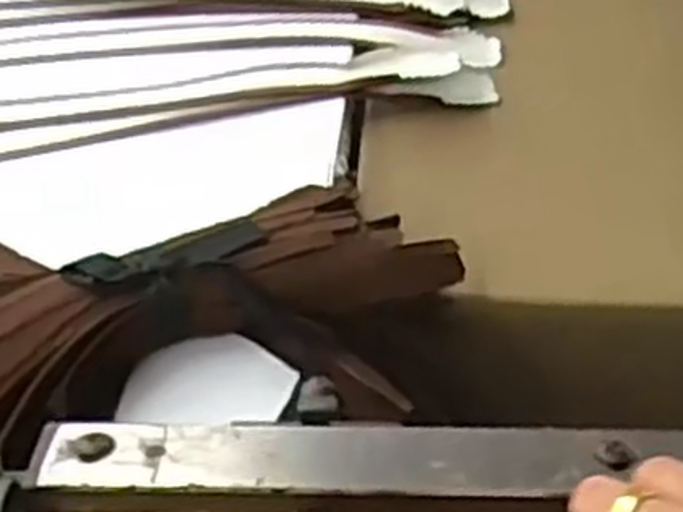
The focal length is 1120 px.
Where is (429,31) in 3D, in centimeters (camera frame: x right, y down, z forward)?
(6.6, -16.9, 83.9)

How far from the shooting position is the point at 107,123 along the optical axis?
0.79 metres

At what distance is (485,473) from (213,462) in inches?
3.71

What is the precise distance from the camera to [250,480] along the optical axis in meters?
0.38

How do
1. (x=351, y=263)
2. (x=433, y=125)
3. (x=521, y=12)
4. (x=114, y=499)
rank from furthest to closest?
(x=521, y=12), (x=433, y=125), (x=351, y=263), (x=114, y=499)

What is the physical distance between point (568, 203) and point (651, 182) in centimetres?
5.5

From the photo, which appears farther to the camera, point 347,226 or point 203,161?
point 203,161

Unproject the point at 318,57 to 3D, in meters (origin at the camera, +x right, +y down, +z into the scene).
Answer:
(-0.017, -0.144, 0.809)

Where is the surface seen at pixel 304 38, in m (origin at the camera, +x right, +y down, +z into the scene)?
(-0.028, -0.163, 0.834)

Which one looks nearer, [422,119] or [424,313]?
[424,313]

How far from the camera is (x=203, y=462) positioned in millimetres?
382

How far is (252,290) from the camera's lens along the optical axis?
0.57 metres

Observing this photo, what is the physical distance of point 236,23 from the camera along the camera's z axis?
858 millimetres

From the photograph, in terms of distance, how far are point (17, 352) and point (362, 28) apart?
0.39 m

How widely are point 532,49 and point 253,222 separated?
32.1cm

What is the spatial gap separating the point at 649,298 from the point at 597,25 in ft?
0.90

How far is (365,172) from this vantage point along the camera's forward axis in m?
0.74

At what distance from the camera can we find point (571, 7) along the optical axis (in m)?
0.87

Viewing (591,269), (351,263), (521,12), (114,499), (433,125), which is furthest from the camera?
(521,12)

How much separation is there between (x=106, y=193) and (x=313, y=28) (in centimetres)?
22.2

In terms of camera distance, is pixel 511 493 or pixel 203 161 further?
pixel 203 161

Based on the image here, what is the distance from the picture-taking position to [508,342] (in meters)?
0.67

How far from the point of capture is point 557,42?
0.83 meters
